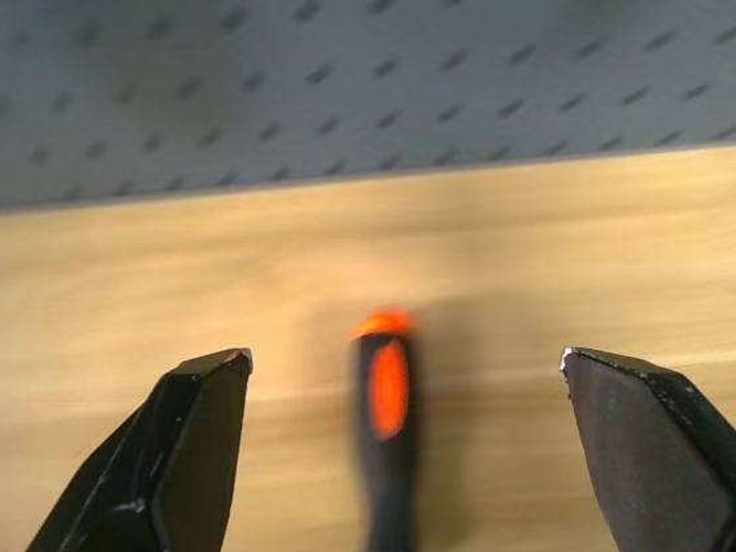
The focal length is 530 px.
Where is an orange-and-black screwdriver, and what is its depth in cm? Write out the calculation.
Pixel: (385, 371)
Edges: (359, 448), (416, 446)
Span in pixels = sqrt((416 - 359)^2 + (448 - 446)^2) = 57 px
Physical span: about 1.9 cm
Depth = focal length * physical span / span in pixels = 530 * 1.9 / 57 = 17.7 cm
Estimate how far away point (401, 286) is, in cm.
21.5
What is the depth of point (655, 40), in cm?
19.8
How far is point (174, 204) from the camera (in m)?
0.253
